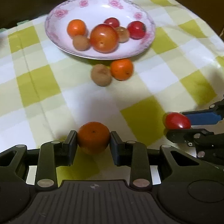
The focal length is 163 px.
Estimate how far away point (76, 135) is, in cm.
14.8
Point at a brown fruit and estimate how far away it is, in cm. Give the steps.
Location: (101, 74)
Endpoints: (101, 64), (101, 86)
Apparent size = 86 - 64 = 22 px
True size: about 2.9 cm
Depth = focal length * true size / apparent size = 163 * 2.9 / 22 = 21.5 cm
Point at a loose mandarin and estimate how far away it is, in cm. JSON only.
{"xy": [121, 69], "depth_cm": 21.2}
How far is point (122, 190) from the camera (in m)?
0.056
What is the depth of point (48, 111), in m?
0.205
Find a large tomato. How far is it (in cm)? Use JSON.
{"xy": [104, 38], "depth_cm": 22.1}
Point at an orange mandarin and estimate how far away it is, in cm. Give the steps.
Location: (94, 139)
Endpoints: (93, 121), (93, 154)
Apparent size = 154 - 121 = 33 px
True size: about 3.1 cm
Depth = focal length * true size / apparent size = 163 * 3.1 / 33 = 15.3 cm
